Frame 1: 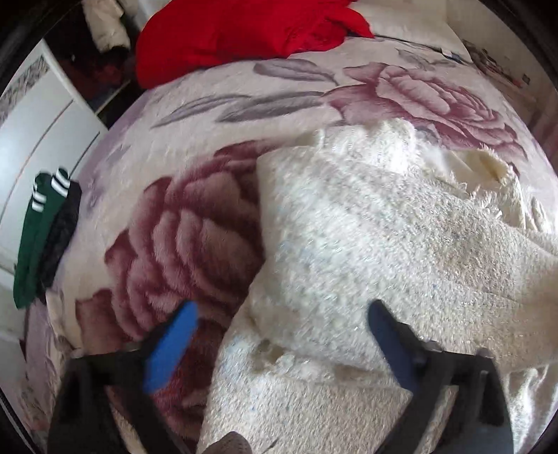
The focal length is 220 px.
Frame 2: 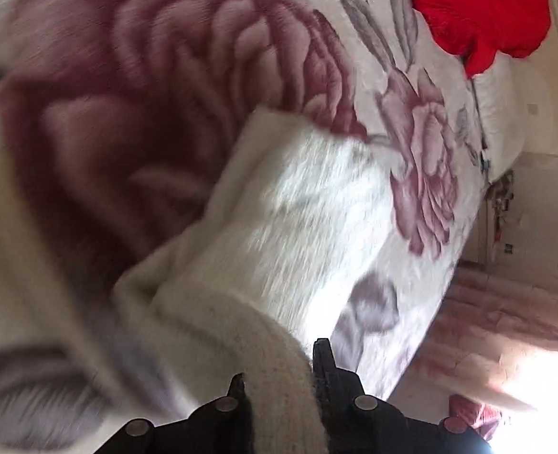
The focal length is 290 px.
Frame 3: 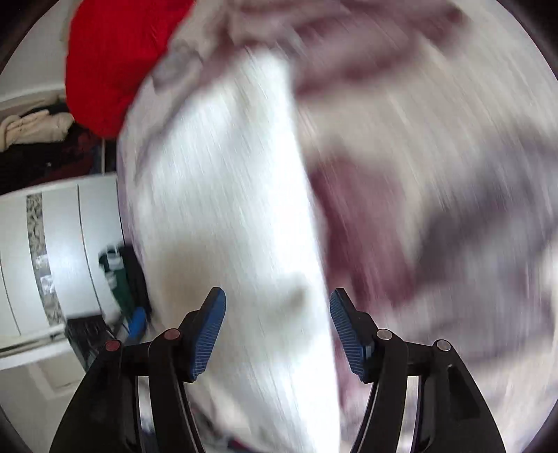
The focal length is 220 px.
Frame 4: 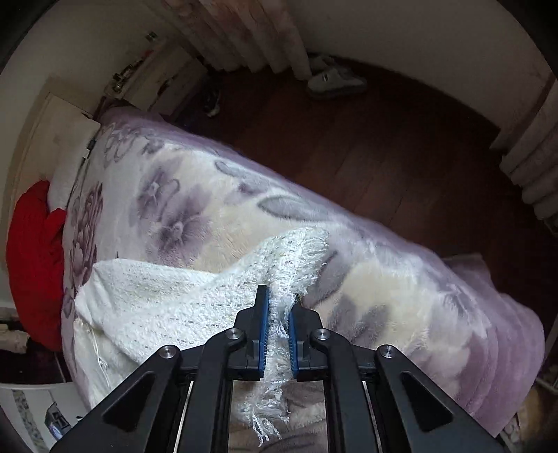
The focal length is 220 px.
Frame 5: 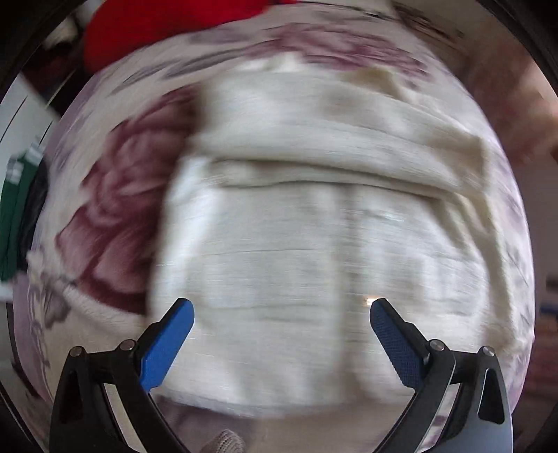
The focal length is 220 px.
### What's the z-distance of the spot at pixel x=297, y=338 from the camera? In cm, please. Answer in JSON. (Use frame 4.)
{"value_cm": 8.2}

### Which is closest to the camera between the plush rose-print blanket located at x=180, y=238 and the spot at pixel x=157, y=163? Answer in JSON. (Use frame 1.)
{"value": "plush rose-print blanket located at x=180, y=238"}

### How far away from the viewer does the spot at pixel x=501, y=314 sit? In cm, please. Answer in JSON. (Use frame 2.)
{"value_cm": 111.4}

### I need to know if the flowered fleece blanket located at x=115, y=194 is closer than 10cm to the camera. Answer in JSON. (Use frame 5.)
{"value": false}

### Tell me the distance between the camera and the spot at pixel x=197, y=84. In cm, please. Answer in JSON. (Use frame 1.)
{"value_cm": 49.3}

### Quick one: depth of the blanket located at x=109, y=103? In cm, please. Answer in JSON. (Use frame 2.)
{"value_cm": 17.9}

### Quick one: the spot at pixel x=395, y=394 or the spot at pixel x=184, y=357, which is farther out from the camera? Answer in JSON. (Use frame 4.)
{"value": "spot at pixel x=184, y=357"}

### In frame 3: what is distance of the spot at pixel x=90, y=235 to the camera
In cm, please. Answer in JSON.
{"value_cm": 111.8}

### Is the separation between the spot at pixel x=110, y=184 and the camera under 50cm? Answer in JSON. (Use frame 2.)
{"value": true}

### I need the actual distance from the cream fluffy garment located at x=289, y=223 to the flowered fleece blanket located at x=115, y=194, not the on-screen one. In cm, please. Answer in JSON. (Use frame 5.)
{"value_cm": 26.9}

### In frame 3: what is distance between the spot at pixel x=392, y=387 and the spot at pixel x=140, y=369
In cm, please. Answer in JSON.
{"value_cm": 9.2}

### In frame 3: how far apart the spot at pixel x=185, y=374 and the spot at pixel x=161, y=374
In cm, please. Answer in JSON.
{"value_cm": 1.0}

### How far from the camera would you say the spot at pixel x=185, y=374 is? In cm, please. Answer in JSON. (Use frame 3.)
{"value_cm": 6.4}

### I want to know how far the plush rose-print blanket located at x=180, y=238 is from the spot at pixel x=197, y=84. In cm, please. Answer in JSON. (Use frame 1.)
{"value_cm": 51.0}

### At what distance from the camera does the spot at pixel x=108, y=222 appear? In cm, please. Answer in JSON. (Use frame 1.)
{"value_cm": 29.6}

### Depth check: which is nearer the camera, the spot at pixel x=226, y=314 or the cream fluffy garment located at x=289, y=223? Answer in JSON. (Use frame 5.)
{"value": "spot at pixel x=226, y=314"}

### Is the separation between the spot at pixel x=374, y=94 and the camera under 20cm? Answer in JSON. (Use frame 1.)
{"value": false}

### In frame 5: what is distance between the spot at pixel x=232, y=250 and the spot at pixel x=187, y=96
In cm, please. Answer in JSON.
{"value_cm": 31.5}

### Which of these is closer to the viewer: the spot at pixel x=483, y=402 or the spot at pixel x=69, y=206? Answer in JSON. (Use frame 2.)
{"value": "spot at pixel x=69, y=206"}

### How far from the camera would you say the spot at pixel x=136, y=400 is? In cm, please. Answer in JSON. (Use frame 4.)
{"value_cm": 4.7}

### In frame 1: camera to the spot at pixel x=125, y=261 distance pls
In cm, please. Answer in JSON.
{"value_cm": 23.6}

